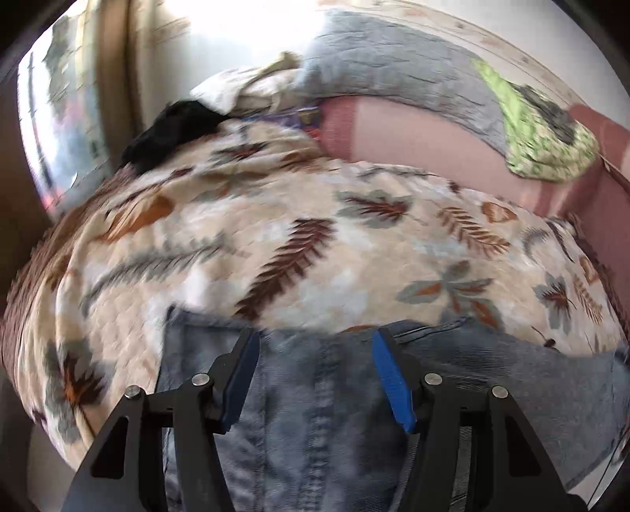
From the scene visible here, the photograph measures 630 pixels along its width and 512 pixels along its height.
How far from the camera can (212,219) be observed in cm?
31.3

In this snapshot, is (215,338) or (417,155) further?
(417,155)

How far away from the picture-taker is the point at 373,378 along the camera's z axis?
14.8cm

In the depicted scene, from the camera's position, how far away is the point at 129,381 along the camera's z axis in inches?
6.04

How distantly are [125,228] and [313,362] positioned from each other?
0.34 meters

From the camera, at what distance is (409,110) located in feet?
1.61

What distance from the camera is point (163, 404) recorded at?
63 millimetres

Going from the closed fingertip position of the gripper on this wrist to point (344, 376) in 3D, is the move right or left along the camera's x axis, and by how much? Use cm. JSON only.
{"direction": "right", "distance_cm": 2.0}

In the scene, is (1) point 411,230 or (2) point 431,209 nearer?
(1) point 411,230

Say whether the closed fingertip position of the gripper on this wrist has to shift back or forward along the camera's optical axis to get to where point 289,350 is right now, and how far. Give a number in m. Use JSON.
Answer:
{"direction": "forward", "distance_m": 0.029}

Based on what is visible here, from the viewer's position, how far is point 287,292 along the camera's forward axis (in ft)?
0.82

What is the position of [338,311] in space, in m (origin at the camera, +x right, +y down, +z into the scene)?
(0.024, 0.040, 0.240)

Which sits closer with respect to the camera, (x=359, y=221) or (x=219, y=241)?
(x=219, y=241)

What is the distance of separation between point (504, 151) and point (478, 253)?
1.332 feet

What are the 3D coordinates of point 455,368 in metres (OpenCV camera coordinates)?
(0.122, 0.084, 0.172)

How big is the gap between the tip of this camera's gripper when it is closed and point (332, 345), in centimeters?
3.9

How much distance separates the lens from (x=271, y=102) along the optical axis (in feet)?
1.72

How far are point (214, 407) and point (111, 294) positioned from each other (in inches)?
10.22

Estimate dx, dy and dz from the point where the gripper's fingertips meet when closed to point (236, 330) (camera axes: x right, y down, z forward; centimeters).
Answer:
(-5.6, 0.8, 3.4)

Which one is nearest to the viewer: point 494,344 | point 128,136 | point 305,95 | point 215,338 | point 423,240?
point 215,338

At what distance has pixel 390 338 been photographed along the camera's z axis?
0.10m

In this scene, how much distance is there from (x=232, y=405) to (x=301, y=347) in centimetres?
9.3

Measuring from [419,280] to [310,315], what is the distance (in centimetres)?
14.6

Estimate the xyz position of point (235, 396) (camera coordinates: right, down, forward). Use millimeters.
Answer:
(-28, 44, 74)

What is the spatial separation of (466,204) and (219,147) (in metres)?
0.61

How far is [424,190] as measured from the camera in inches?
18.44

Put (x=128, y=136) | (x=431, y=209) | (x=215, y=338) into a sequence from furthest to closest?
(x=128, y=136)
(x=431, y=209)
(x=215, y=338)
